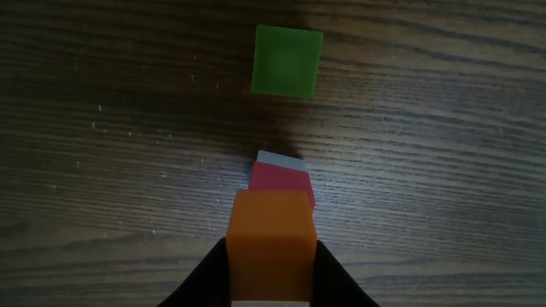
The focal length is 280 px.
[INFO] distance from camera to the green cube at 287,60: 10.9cm
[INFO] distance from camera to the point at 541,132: 14.0cm
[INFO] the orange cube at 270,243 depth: 8.1cm
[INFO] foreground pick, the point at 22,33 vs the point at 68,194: the point at 22,33
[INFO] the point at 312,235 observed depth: 8.1cm
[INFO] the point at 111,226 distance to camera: 17.3cm
